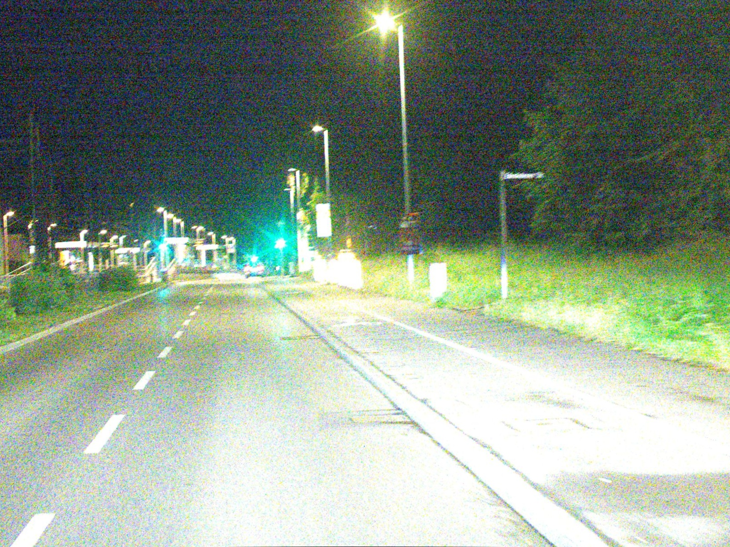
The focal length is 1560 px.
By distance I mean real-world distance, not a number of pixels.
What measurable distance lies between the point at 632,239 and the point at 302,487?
29.8 meters

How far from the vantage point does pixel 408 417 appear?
1533 centimetres

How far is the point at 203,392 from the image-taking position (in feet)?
62.1

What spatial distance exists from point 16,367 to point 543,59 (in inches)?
1991

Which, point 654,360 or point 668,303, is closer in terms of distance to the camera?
point 654,360

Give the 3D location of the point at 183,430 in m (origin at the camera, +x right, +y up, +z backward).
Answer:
(-1.70, -1.46, -14.67)

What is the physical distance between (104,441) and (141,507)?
3.88m

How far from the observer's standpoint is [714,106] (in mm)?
40197

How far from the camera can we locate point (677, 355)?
1849 cm

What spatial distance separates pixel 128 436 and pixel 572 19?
213ft

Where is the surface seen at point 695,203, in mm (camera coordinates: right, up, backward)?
(8246, 1731, -39120)

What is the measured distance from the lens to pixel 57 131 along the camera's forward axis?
5120cm

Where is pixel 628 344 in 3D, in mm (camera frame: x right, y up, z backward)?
(3510, -942, -20817)

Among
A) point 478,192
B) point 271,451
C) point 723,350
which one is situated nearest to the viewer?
point 271,451

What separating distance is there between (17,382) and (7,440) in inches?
284

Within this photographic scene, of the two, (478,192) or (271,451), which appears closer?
(271,451)

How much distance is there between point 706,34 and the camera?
3747cm

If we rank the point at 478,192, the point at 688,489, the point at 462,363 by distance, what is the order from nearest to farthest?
the point at 688,489, the point at 462,363, the point at 478,192

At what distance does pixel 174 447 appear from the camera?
13.3 meters

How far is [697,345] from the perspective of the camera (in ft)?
62.2

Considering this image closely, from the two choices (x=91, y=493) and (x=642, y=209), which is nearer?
(x=91, y=493)

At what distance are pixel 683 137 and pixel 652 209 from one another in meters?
2.04

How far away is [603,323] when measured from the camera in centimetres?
2247
